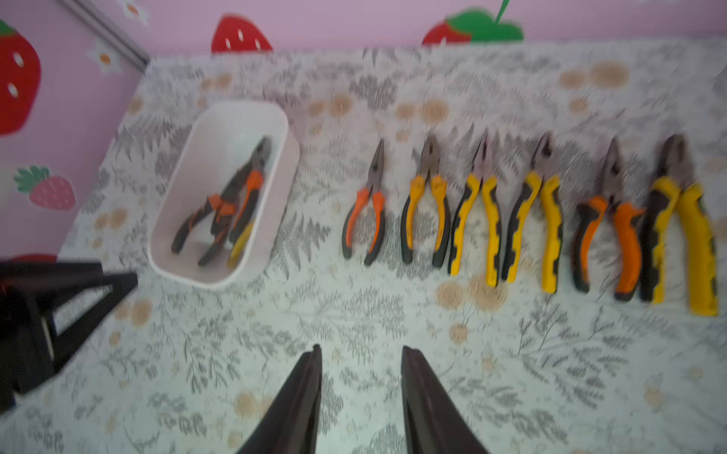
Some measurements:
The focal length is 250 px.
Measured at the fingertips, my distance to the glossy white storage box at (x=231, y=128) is 0.431 m.
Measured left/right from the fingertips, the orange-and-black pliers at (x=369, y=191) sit 0.013 m right.
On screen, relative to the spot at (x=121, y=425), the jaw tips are higher.
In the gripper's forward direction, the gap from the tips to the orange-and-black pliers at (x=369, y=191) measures 0.266 m.
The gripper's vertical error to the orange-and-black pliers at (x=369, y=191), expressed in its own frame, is 0.032 m down.
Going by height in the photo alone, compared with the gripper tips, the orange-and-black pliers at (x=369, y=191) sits higher.
